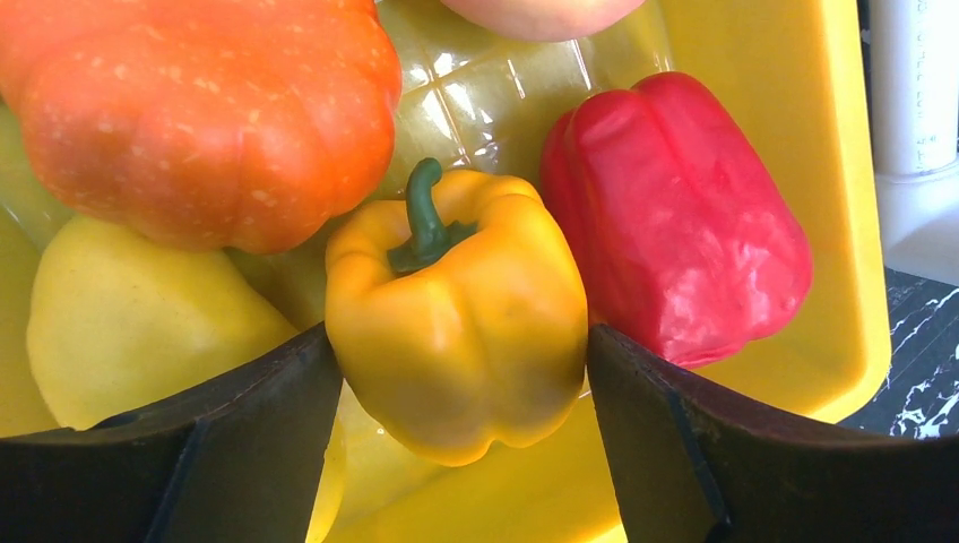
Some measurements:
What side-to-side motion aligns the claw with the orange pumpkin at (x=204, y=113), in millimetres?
50 to the left
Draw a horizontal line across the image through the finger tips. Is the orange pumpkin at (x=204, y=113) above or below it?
above
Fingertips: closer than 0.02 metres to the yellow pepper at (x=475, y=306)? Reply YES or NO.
NO
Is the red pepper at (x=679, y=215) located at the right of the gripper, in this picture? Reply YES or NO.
YES
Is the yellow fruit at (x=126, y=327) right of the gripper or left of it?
left
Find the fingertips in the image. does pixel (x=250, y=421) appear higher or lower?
lower
